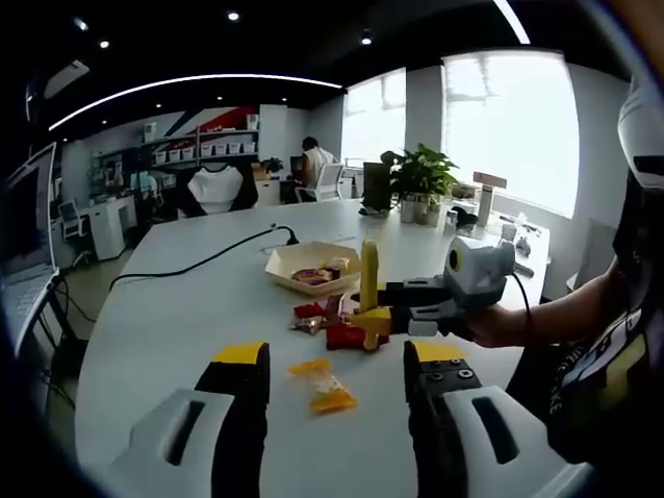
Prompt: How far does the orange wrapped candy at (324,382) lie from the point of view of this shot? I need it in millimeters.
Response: 202mm from the camera.

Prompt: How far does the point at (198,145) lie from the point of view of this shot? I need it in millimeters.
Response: 3554mm from the camera.

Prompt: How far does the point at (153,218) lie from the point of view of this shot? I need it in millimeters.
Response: 2936mm from the camera.

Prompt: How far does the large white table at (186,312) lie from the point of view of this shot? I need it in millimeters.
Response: 312mm from the camera.

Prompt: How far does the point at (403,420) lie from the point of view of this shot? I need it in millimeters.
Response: 169mm from the camera.

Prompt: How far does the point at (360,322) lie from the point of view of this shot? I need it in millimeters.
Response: 230mm from the camera.

